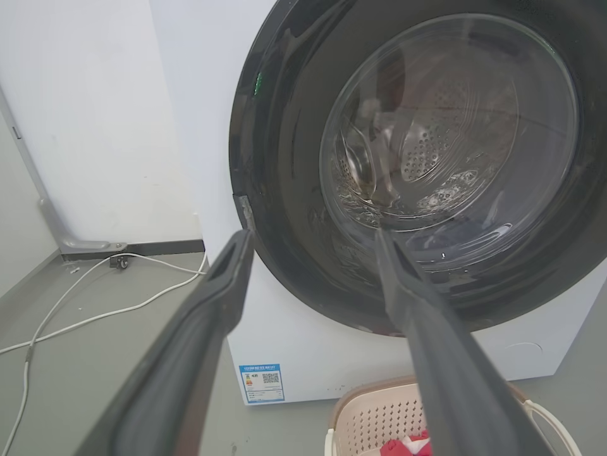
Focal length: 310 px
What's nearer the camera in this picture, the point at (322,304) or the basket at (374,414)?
point at (322,304)

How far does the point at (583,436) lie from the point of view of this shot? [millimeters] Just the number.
500

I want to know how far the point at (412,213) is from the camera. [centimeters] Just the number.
44.5

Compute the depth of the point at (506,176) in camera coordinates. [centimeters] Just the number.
40.6

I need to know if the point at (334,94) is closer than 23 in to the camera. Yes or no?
Yes.

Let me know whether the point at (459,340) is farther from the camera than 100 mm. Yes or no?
No.

